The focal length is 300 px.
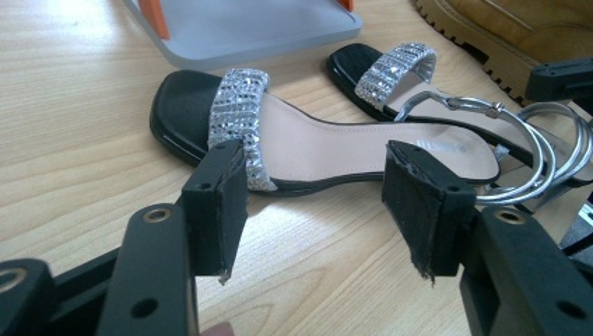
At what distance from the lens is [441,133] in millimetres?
223

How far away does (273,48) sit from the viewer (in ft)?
0.948

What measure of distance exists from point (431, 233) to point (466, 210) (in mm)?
10

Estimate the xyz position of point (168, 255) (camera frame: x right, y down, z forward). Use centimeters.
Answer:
(-2.6, 1.8, 6.1)

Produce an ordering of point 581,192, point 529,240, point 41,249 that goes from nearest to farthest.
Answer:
1. point 529,240
2. point 41,249
3. point 581,192

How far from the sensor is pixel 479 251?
2.80 inches

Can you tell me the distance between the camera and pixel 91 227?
161mm

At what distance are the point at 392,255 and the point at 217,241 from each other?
0.158m

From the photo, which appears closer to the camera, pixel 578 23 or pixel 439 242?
pixel 439 242

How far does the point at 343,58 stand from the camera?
0.291 meters

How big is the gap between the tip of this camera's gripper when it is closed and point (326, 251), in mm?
98

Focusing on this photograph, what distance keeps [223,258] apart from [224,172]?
0.024 metres

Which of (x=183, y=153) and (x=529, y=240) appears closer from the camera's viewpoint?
(x=529, y=240)

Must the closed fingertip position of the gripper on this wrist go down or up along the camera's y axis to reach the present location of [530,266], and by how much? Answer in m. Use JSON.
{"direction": "down", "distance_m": 0.016}

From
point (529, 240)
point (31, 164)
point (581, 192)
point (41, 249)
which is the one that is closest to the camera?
point (529, 240)

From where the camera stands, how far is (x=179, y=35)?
0.256 meters

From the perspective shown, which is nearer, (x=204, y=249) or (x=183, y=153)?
(x=204, y=249)

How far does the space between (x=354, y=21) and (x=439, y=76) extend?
0.408 ft

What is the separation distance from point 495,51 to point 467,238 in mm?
429

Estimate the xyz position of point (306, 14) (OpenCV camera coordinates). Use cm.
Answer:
(1.2, -17.4, 34.3)

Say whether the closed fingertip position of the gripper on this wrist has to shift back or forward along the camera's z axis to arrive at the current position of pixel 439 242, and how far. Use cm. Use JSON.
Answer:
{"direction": "back", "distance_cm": 3.1}

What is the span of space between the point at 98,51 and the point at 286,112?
0.152 metres

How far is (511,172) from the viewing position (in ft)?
0.865

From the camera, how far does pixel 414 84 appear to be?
0.310 meters

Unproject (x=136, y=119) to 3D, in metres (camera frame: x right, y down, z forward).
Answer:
(-0.110, -0.033, 0.207)

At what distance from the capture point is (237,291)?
0.165 m

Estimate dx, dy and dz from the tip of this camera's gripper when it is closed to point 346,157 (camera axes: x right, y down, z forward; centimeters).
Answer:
(2.5, -1.0, 10.4)
